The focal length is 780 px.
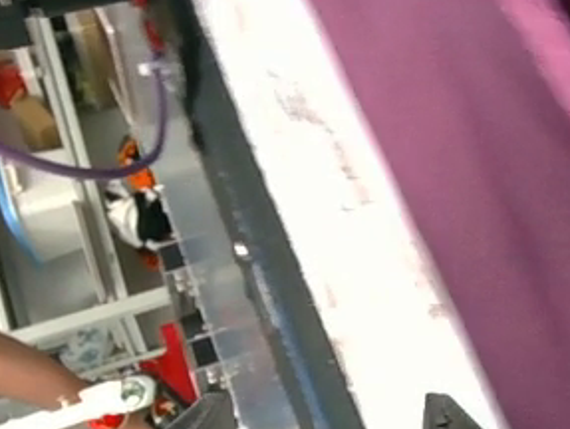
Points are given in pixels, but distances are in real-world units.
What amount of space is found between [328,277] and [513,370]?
5.34 inches

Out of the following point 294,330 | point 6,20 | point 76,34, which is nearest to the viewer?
point 294,330

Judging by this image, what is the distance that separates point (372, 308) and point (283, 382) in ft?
0.673

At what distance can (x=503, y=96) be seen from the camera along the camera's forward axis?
0.110 metres

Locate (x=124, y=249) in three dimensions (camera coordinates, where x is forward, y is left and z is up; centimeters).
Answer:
(229.9, 45.8, -10.4)

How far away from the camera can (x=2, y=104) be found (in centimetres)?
257.3

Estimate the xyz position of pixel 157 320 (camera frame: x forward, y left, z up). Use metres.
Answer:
(2.292, 0.366, -0.311)

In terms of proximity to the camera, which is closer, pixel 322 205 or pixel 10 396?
pixel 322 205

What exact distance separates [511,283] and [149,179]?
2220mm

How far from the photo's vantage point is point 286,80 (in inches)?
9.58

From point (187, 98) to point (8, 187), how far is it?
1.983 m

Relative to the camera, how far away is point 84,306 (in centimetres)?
235.6

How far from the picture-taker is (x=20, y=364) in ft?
3.519

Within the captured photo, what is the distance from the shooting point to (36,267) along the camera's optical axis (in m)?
2.390

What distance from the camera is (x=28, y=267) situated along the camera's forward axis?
7.821 ft

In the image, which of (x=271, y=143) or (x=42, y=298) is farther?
(x=42, y=298)

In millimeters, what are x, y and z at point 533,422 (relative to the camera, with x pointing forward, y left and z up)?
(128, -43, -35)

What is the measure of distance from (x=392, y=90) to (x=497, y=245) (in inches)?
1.42

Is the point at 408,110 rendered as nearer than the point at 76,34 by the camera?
Yes

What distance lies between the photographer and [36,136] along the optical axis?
8.230 feet

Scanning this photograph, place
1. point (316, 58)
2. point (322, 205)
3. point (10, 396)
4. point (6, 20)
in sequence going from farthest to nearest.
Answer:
point (10, 396) > point (6, 20) > point (322, 205) > point (316, 58)

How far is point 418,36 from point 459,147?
1.9cm

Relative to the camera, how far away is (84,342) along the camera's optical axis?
2.267 metres
